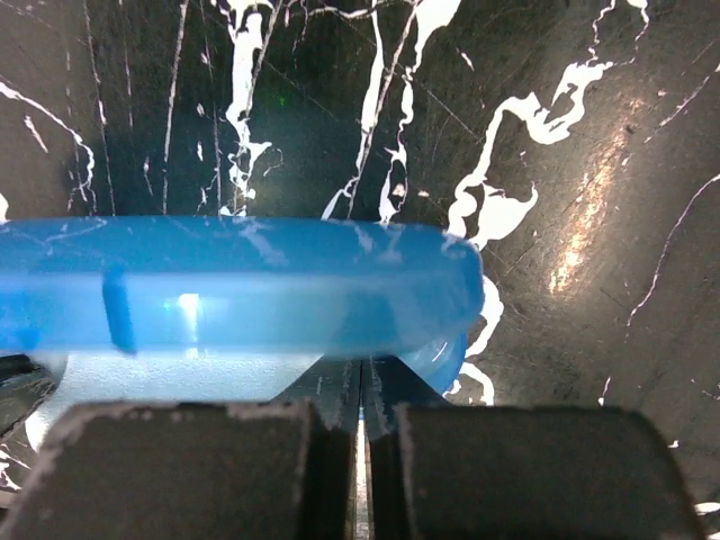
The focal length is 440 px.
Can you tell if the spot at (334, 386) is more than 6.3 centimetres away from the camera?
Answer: yep
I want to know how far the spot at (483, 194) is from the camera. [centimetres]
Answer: 12.7 centimetres
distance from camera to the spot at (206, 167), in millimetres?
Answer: 132 millimetres
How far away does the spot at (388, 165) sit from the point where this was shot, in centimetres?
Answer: 12.6 centimetres
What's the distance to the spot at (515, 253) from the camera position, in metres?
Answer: 0.135 metres
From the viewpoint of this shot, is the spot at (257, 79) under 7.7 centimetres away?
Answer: nope
